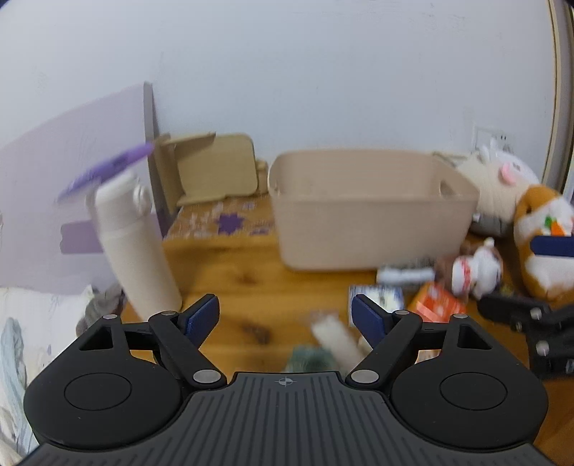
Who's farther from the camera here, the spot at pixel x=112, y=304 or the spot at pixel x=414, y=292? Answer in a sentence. The spot at pixel x=112, y=304 is the farther one.
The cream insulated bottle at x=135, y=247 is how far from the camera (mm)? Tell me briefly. Roughly 246 millimetres from the viewpoint.
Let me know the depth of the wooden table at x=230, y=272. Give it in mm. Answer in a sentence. It's roughly 379 millimetres from the lens.
